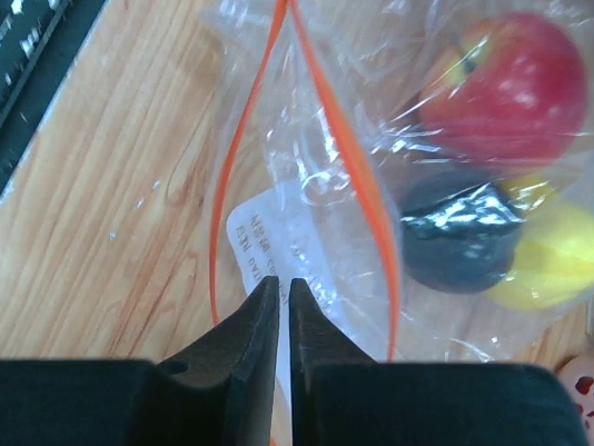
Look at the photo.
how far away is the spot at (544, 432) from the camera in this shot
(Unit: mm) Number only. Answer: 30
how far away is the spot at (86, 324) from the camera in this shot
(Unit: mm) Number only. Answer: 173
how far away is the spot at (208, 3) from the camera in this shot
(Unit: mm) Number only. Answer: 187
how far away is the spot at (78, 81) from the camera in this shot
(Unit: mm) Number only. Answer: 165
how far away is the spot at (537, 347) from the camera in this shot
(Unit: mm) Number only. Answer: 336
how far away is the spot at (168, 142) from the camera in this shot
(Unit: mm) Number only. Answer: 184
